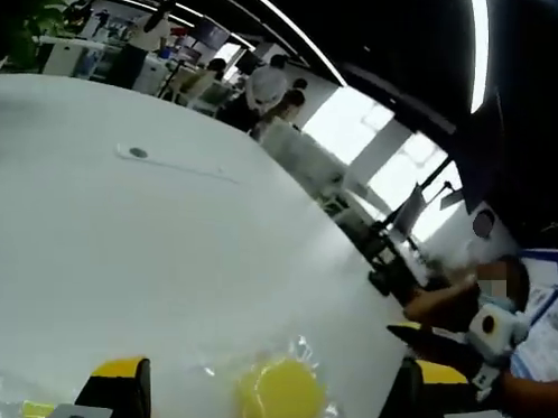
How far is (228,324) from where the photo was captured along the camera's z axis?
0.23m

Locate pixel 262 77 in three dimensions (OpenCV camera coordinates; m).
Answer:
(-0.165, -1.371, 2.190)

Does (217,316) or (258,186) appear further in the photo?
(258,186)

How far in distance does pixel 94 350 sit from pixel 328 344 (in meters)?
0.30

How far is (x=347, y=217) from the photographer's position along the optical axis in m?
2.08

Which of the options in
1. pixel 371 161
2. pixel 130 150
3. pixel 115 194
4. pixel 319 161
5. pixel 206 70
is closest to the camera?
pixel 115 194

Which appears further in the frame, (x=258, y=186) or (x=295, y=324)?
(x=258, y=186)

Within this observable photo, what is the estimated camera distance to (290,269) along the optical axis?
1.339ft

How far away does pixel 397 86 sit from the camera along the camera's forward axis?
322.0 cm

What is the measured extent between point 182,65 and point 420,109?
342.8 centimetres

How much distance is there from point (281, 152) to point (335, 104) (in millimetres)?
4060

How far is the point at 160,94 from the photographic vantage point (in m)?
2.44

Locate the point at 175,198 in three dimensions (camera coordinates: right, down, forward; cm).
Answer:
(-16.4, -2.0, 35.4)

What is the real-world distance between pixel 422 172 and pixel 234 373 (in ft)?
14.16

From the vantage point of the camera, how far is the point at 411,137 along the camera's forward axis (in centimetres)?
371.6

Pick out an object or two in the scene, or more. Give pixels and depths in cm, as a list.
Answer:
- white table (78, 251): 17.3 cm
- round yellow silicone block (280, 397): 15.1 cm

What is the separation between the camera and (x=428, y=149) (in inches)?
138.44

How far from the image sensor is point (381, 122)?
4.05 meters
